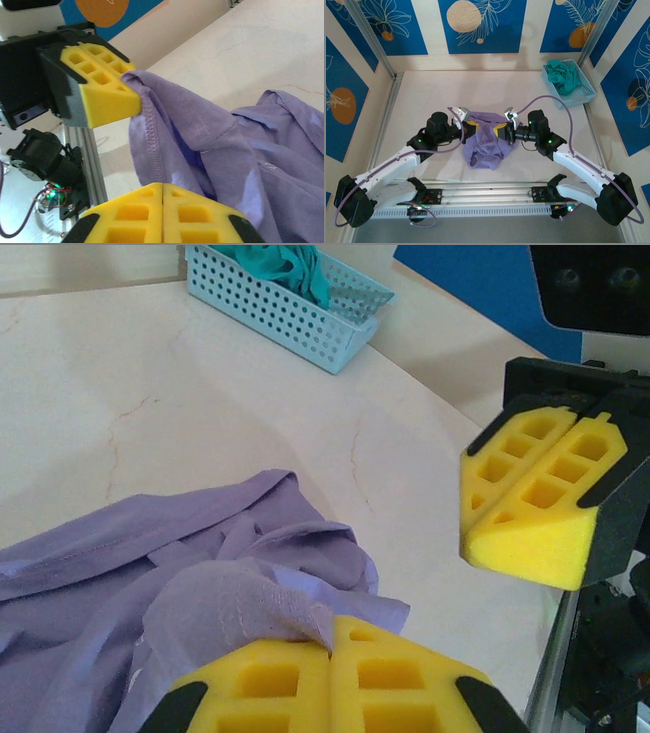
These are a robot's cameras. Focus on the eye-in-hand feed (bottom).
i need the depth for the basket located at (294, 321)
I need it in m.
Around 0.560 m.
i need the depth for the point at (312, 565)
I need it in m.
Around 0.326 m.
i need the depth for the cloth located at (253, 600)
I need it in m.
Around 0.083 m.
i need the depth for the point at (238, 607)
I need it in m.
Around 0.086 m.
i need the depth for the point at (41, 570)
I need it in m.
Around 0.272 m.
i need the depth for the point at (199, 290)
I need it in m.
Around 0.597 m.
